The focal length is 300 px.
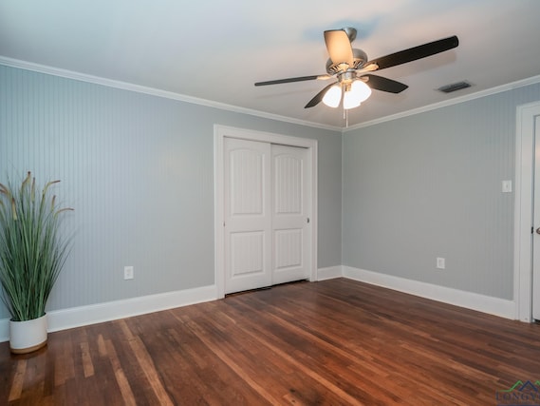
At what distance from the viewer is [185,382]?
195 centimetres

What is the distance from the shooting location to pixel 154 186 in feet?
10.5

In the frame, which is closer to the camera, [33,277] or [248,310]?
[33,277]

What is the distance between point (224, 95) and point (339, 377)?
2833 millimetres

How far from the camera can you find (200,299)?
3484 mm

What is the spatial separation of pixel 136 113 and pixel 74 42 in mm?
932

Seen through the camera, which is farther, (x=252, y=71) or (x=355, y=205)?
(x=355, y=205)

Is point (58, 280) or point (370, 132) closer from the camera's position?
point (58, 280)

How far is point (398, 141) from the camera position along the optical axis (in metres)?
4.12

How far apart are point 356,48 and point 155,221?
8.14 ft

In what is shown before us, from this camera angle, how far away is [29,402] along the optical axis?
171 centimetres

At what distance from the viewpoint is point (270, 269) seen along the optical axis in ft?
13.6

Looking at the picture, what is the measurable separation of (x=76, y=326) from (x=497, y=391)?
3.29 meters

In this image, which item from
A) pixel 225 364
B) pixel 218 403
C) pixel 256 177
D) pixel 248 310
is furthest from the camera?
pixel 256 177

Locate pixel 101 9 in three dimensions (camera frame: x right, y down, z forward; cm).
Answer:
(-104, -119, 183)

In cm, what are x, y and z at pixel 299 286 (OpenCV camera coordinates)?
(40, 115, 421)

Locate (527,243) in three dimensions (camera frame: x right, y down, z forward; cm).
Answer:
(250, 40, 307)

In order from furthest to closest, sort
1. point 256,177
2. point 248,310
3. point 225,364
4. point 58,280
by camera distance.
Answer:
point 256,177, point 248,310, point 58,280, point 225,364

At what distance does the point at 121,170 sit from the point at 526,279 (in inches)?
163

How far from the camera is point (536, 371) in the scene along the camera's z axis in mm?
2173

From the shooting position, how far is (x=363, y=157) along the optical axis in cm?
458

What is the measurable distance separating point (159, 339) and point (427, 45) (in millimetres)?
2818

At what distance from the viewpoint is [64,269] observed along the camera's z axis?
270cm
